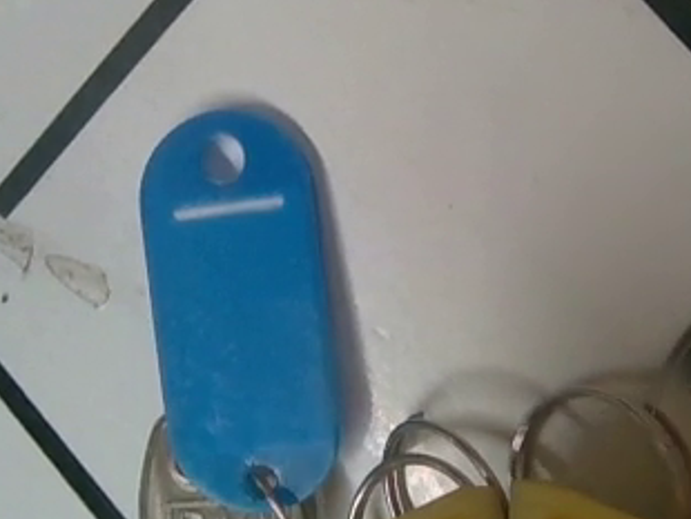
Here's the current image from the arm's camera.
Q1. Looking at this photo, what's the depth of the blue-tagged key at column 239, row 312?
a. 111 mm
b. 190 mm
c. 551 mm
d. 323 mm
A1. a

Q2. Report the depth value at the spot at column 582, row 433.
a. 64 mm
b. 100 mm
A2. b

Q3. Q: distance between the spot at column 346, row 141 and the blue-tagged key at column 239, row 312?
a. 73 mm
b. 36 mm
c. 25 mm
d. 51 mm
A3. c

Q4. does the spot at column 507, row 230 sit closer to the lens than the spot at column 197, row 513 does
a. No
b. Yes
A4. b

Q5. dist the spot at column 426, row 386 to the spot at column 228, row 353?
A5. 25 mm

